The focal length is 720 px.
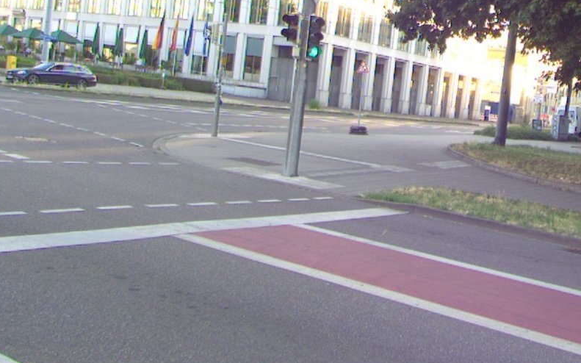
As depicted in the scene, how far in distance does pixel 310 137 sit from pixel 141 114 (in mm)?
6145

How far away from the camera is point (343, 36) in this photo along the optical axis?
240 ft

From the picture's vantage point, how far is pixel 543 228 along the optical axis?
10.8 metres

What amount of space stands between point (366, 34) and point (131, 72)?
23.7 m

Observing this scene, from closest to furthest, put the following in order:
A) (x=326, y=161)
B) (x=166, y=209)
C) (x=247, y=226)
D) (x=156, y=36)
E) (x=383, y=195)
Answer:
(x=247, y=226) < (x=166, y=209) < (x=383, y=195) < (x=326, y=161) < (x=156, y=36)

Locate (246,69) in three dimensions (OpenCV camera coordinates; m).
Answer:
(-4.28, -10.83, 73.82)

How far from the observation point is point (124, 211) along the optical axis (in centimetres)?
917

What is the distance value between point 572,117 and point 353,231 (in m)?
45.9

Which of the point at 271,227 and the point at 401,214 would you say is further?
the point at 401,214

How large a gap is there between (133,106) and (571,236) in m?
22.3

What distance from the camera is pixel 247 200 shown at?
1126 cm

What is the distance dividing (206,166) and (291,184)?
7.77 ft

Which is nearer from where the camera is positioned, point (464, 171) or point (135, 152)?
point (135, 152)

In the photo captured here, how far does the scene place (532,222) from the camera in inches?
440

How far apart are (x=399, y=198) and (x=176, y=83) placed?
54.6 m

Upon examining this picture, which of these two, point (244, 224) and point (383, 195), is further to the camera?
point (383, 195)

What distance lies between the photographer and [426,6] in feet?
59.0

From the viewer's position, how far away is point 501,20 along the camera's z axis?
56.0 ft

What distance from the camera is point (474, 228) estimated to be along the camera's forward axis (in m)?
11.0

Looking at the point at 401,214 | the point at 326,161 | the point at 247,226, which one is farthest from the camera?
the point at 326,161

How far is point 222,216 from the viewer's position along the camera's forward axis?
9595mm

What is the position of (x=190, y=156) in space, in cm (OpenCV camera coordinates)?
(-221, -57, 1716)

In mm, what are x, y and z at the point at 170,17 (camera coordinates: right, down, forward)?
(-12738, -17207, 80835)
